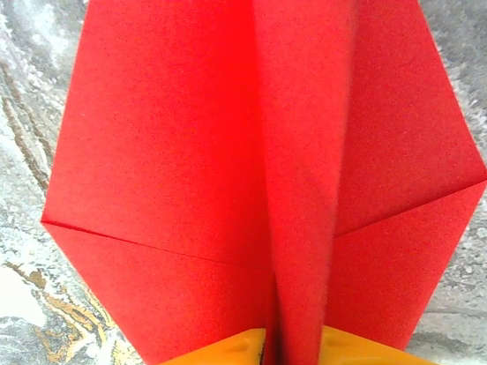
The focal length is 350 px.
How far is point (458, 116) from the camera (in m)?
0.08
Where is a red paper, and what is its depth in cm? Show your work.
Pixel: (251, 143)
Opposite edges: (44, 211), (471, 211)
Apparent size = 471 - 44 = 427 px
Physical size ≈ 10.9 cm
Distance = focal length · physical size / apparent size = 350 · 10.9 / 427 = 8.9 cm
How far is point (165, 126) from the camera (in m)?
0.08
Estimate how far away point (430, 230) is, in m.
0.08
